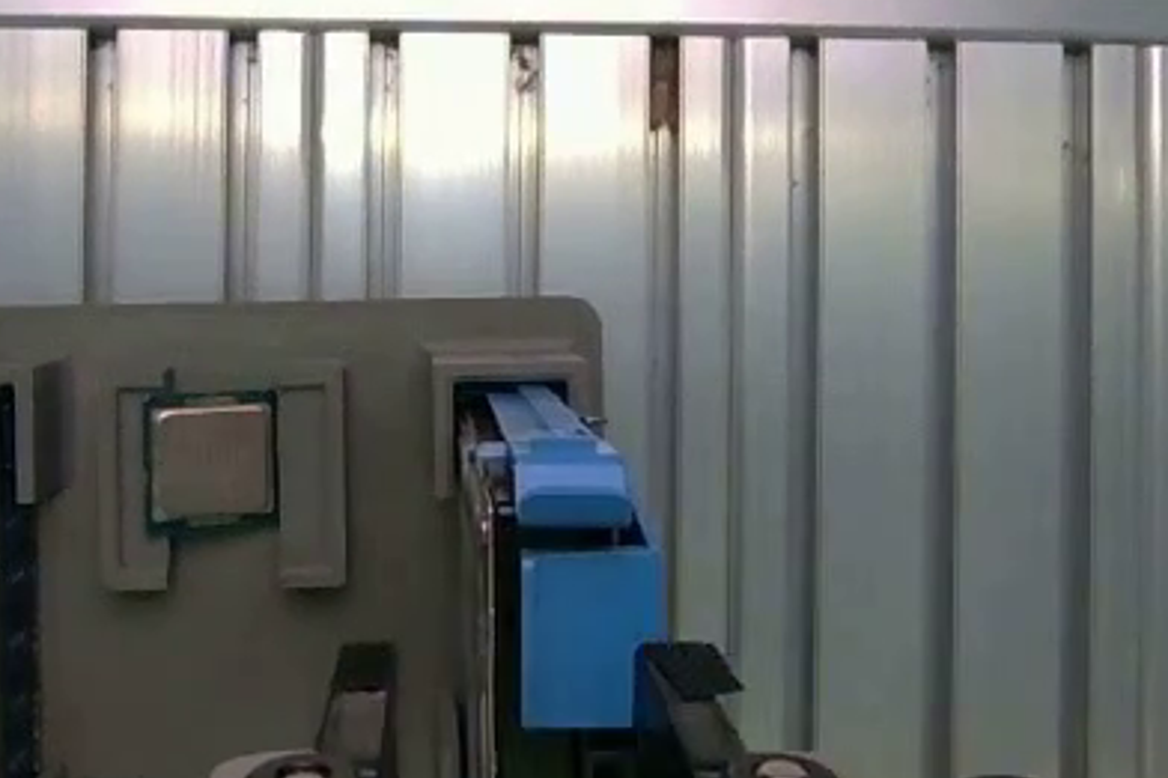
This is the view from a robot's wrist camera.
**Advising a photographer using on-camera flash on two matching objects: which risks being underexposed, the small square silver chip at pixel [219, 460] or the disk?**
the small square silver chip

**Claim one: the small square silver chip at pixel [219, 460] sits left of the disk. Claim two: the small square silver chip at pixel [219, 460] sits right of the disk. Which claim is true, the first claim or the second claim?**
the first claim

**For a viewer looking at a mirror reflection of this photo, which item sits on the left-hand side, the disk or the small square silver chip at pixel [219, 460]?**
the disk

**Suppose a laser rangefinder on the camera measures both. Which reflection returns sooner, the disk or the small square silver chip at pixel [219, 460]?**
the disk

